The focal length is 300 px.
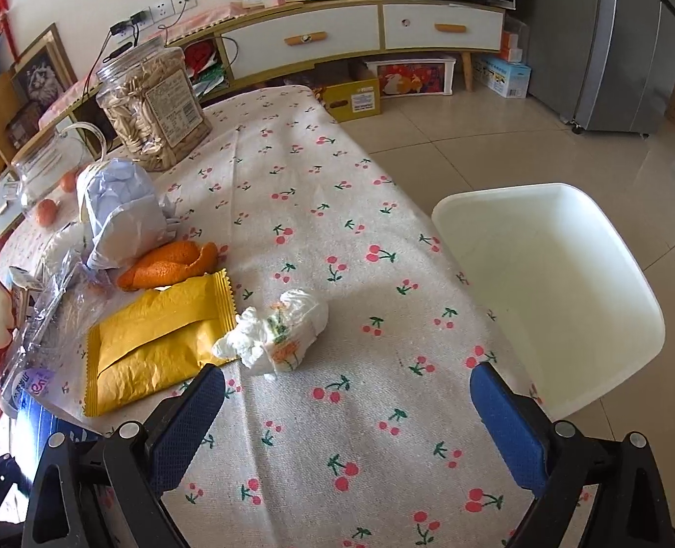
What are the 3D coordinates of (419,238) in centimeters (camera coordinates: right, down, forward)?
(5.4, -2.4, 19.3)

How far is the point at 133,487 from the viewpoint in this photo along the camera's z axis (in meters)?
0.043

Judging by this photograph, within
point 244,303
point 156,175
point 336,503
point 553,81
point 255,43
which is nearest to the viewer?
point 336,503

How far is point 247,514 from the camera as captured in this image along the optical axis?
107mm

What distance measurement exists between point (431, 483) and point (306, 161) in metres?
0.259

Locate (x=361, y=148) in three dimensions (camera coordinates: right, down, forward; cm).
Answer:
(2.1, -11.6, 26.2)

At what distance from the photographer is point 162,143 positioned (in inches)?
10.61

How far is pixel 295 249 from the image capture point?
0.642 ft

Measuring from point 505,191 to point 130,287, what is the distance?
358 mm

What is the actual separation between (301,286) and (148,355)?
105mm

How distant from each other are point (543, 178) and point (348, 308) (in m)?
0.797

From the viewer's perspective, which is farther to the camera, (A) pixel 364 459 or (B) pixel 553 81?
(B) pixel 553 81

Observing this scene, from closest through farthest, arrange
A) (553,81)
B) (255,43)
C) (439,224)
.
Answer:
(439,224) < (255,43) < (553,81)

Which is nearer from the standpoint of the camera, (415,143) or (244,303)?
(244,303)

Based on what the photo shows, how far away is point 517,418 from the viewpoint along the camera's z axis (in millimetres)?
69

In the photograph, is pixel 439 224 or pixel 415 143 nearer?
pixel 439 224

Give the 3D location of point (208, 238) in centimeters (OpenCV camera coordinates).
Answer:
(-9.8, -2.7, 21.3)

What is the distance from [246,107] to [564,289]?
49.5 centimetres

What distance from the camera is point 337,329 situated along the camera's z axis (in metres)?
0.163

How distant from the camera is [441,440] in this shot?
0.121 metres

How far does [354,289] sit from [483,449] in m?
0.114

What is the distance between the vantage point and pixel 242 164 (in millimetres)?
262

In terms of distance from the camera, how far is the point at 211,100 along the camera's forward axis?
2.833 ft
